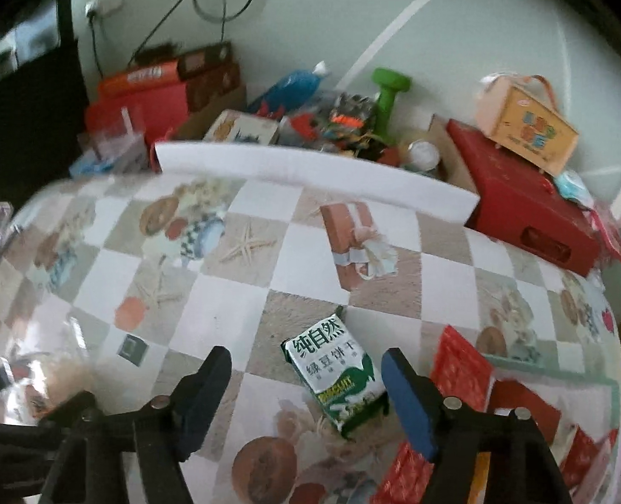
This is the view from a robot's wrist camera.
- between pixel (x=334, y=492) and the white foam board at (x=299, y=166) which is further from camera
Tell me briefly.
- Looks like the white foam board at (x=299, y=166).
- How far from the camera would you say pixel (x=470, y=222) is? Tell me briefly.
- Depth: 32.0 centimetres.
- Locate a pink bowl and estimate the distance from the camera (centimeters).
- I can't tell, because I don't see any pink bowl.
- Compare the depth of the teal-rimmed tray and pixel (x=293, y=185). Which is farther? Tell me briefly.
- Pixel (x=293, y=185).
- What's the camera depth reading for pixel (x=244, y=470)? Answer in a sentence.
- It's roughly 11.4 centimetres from the lens.
